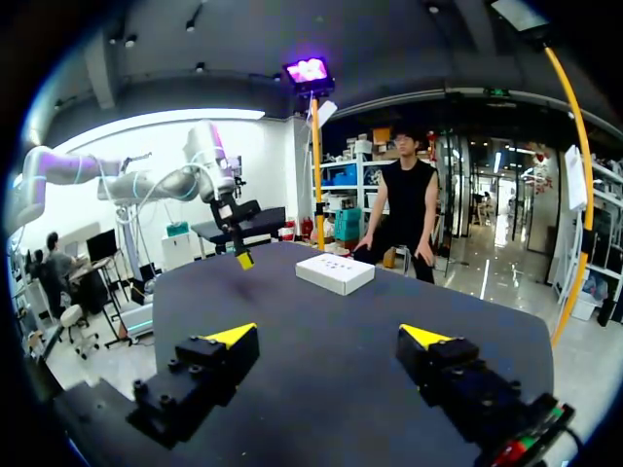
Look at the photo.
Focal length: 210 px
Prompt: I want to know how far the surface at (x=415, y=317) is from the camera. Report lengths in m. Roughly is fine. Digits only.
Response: 0.4

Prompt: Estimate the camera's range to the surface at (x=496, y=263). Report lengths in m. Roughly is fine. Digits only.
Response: 2.4

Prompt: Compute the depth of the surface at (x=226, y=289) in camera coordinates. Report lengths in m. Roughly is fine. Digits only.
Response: 0.6

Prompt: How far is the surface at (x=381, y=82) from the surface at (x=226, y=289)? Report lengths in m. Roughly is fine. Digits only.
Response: 3.3

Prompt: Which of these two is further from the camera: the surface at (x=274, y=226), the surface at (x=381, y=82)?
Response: surface at (x=381, y=82)

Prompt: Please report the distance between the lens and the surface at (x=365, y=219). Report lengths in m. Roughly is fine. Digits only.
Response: 3.2

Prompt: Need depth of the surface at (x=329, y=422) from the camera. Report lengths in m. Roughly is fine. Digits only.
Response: 0.2

